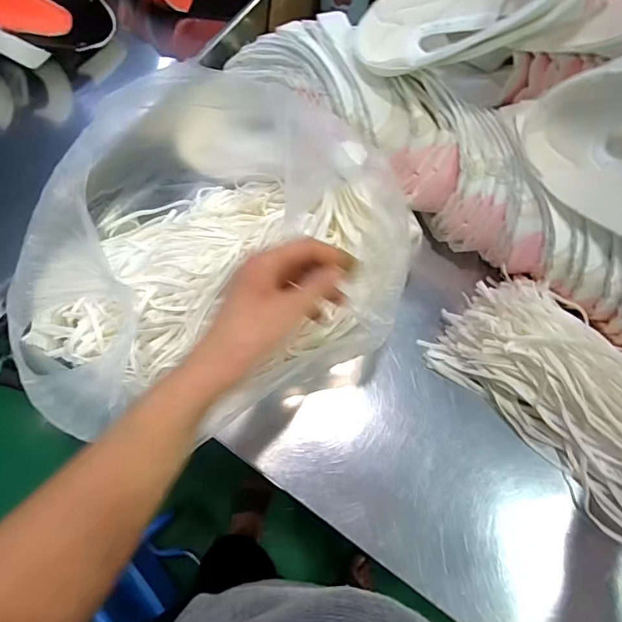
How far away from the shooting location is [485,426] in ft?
1.755

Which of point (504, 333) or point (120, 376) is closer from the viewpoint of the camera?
point (120, 376)

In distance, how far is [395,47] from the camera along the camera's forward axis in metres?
0.495

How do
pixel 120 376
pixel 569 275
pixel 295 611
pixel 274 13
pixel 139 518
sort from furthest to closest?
pixel 274 13 → pixel 569 275 → pixel 120 376 → pixel 139 518 → pixel 295 611

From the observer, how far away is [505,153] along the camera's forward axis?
506 mm

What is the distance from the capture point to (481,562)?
1.636 feet

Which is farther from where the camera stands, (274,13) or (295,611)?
(274,13)

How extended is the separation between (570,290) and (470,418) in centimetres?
18.3

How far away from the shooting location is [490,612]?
18.95 inches

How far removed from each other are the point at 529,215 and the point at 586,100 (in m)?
0.119

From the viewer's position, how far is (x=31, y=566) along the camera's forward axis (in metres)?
0.255

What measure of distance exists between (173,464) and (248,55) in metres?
0.512

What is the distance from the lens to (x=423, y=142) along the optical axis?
0.504 meters

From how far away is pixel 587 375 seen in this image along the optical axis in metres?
0.487

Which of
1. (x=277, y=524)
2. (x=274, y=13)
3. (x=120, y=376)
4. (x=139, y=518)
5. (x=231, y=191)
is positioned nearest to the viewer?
(x=139, y=518)

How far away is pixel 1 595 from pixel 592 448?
1.749ft

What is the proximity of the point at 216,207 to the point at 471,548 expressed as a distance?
489 mm

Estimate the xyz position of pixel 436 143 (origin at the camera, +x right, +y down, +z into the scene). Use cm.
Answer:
(14.4, -19.3, 50.5)

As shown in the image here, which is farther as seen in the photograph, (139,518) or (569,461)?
(569,461)

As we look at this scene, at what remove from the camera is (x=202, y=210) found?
0.545 meters

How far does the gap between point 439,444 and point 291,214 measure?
32.0 cm

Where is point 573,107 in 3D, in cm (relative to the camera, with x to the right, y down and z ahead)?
(25.8, -20.1, 43.2)

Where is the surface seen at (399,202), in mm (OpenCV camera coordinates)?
(94, -117, 473)
